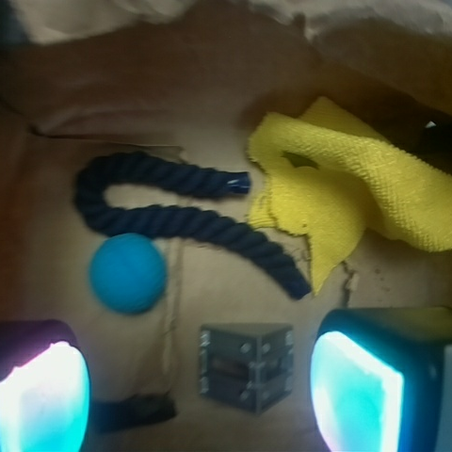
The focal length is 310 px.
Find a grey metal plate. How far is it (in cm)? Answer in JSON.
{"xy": [244, 365], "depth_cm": 19.5}
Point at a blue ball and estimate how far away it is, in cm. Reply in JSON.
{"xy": [127, 273], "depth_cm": 19.0}
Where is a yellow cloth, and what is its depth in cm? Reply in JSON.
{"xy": [352, 193], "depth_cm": 20.4}
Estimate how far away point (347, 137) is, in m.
0.165
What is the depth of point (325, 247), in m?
0.224
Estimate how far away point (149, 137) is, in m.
0.234
